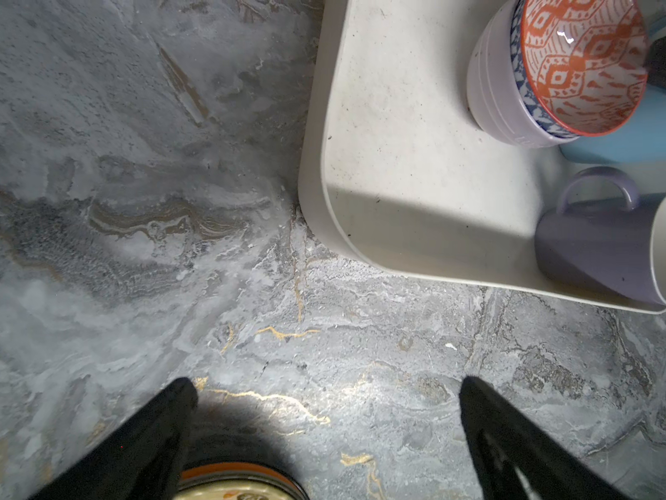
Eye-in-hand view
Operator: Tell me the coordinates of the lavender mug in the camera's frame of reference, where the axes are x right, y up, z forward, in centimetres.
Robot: 23.8, -0.8, 22.9
